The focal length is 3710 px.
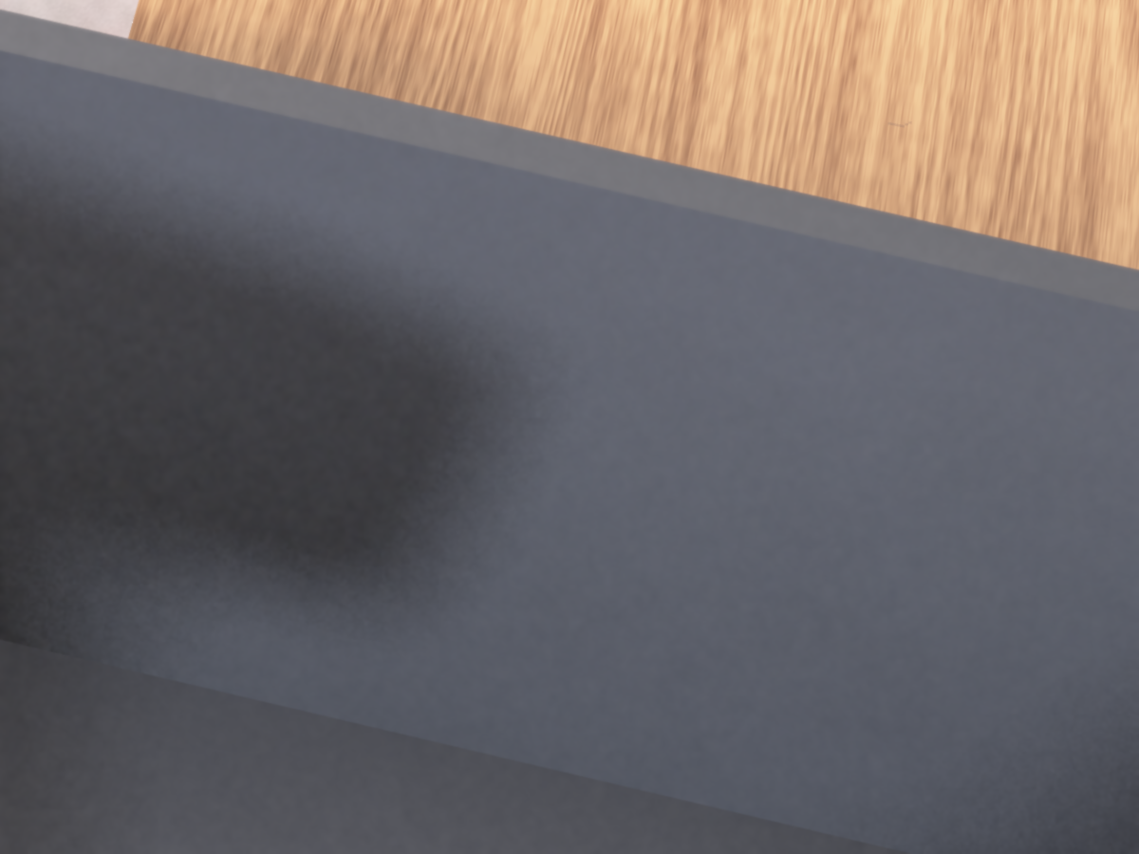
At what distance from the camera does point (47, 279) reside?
62.1 cm

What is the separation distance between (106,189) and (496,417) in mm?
77

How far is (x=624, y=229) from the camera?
58.2 centimetres

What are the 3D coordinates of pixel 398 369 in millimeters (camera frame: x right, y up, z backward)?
(-29, 10, -621)

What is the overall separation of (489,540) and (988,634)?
89mm

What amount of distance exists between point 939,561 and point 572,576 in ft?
0.22

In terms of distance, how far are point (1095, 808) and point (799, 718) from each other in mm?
57

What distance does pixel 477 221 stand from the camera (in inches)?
23.12

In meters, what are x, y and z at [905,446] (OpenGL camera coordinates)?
(0.055, -0.003, -0.610)

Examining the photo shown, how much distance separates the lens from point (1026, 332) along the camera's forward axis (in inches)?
22.90

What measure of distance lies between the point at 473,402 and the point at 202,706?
0.11 metres

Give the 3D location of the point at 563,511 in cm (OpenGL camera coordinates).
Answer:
(-0.1, -1.5, -64.3)

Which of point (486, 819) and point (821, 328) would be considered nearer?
point (821, 328)

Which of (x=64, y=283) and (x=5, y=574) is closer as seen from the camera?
(x=64, y=283)

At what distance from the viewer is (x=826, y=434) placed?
0.61 m

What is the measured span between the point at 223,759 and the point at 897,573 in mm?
142

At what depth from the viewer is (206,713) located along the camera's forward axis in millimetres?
706

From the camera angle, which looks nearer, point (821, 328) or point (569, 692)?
point (821, 328)

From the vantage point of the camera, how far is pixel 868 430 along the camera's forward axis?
608 millimetres

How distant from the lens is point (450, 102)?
81.1 centimetres

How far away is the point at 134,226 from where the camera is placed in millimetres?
606
